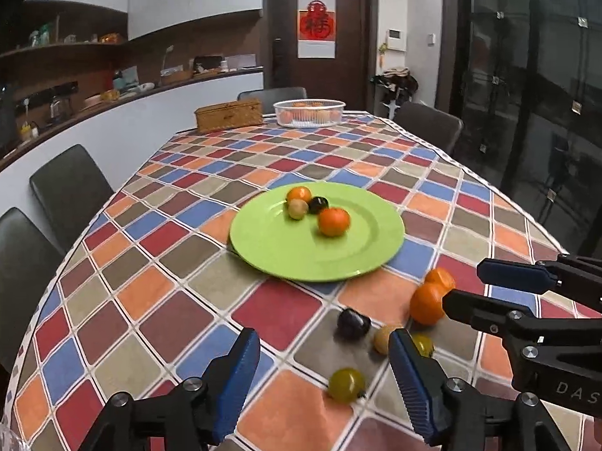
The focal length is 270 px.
Prompt: Suppose a sound pulse were emitted from the camera. Which would it hit later, the tan round fruit at (296, 206) or the dark round fruit at (352, 326)?
Response: The tan round fruit.

Prompt: If the photo were flipped upside down, which of the dark round fruit at (352, 326) or the tan round fruit at (296, 206) would end up nearer the top edge?
Response: The dark round fruit.

Prompt: Suppose a radar at the camera lens pinged once. Would the echo off the tan round fruit at (296, 206) arrive before the echo off the dark round fruit at (352, 326)?
Response: No.

